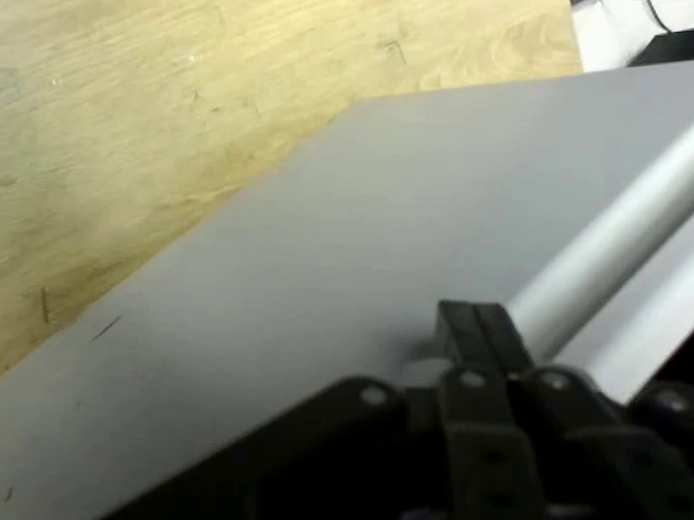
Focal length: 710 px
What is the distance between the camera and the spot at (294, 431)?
11.3cm
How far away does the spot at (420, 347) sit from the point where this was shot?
18.3cm
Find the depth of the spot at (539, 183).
22.4cm
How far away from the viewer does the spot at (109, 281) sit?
44.6cm
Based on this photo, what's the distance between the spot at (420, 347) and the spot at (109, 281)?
31.3cm
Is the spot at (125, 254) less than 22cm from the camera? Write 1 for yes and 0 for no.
0
